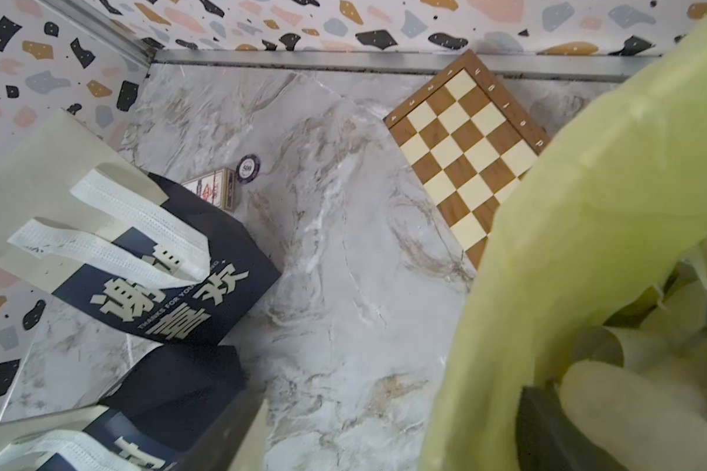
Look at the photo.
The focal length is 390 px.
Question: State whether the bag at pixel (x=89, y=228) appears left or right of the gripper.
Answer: left

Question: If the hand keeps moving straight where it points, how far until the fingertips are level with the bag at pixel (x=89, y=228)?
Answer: 8.2 inches

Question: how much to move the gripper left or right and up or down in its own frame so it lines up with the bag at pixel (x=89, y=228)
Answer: 9.8 inches left, then 3.3 inches down

